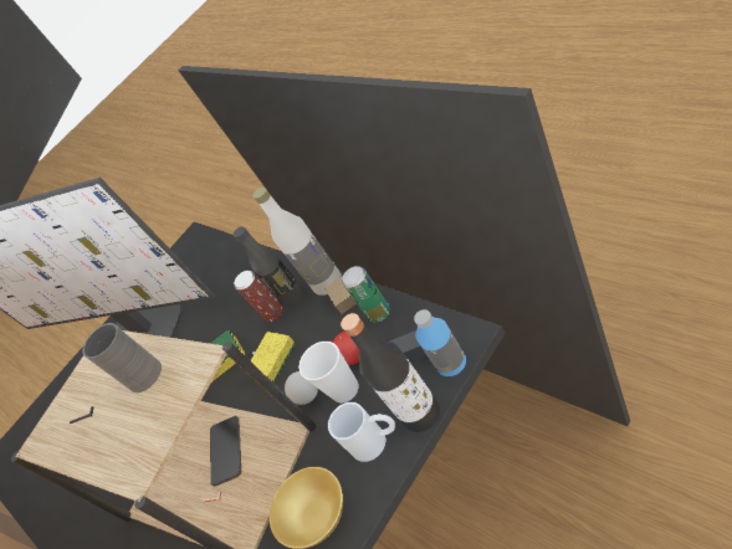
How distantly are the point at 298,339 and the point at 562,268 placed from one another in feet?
1.990

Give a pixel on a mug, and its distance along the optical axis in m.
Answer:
(122, 358), 1.052 m

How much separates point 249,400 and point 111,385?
0.329 meters

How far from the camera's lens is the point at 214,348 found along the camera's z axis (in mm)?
1098

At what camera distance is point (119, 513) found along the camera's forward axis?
4.308ft

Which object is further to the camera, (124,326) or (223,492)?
(124,326)

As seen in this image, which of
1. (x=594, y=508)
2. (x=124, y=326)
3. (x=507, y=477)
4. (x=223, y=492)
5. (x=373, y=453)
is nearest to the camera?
(x=373, y=453)

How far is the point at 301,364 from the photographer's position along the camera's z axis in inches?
49.31

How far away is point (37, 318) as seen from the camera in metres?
1.699

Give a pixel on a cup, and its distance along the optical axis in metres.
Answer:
[321,364], 1.293 metres

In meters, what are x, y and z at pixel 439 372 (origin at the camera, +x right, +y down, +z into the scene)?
(0.138, 0.184, 1.232)

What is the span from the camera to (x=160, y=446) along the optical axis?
39.73 inches

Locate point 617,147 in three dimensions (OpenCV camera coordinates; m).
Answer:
(1.019, -0.517, 2.658)

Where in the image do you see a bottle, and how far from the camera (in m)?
[439, 344], 1.154 m

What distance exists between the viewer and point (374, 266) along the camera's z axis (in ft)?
6.903

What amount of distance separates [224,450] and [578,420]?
3.833 feet

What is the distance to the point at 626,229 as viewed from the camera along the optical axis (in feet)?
7.821

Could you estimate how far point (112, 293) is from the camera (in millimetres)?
1550

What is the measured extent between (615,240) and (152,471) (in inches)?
74.80

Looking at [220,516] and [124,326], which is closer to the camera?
[220,516]
